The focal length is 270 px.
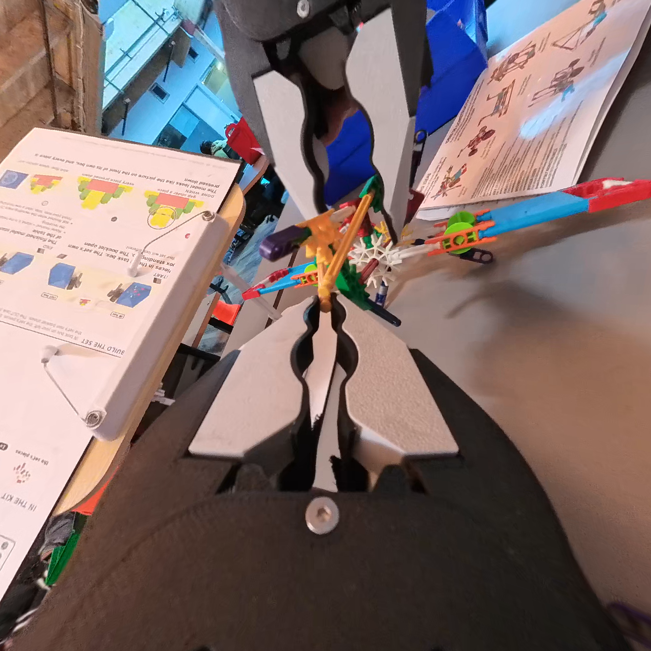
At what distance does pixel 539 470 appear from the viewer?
14.7 cm

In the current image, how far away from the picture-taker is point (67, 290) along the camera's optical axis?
10.05 inches

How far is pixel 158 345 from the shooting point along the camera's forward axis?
0.741 ft

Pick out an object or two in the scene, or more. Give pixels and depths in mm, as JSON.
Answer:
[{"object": "paper booklet", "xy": [528, 105], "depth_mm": 240}, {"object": "gray table", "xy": [528, 352], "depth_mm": 175}, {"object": "thin yellow rod", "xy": [347, 246], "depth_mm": 139}]

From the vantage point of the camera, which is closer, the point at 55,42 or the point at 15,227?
the point at 15,227

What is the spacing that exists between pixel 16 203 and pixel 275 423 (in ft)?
1.40

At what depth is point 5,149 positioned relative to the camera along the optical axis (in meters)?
4.04

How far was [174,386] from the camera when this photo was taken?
1307mm

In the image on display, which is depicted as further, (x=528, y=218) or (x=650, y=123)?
(x=650, y=123)

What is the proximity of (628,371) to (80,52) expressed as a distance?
6215 millimetres

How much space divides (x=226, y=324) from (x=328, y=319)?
6.051 feet

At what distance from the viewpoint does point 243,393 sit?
0.257 feet

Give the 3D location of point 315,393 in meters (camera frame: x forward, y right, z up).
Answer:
(0.304, -0.011, -0.076)

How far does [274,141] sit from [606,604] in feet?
0.88

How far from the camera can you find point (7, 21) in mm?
3091

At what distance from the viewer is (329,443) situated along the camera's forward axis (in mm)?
262

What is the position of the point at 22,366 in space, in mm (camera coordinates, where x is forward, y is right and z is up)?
(229, -254, -35)

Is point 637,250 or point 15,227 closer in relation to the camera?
point 637,250
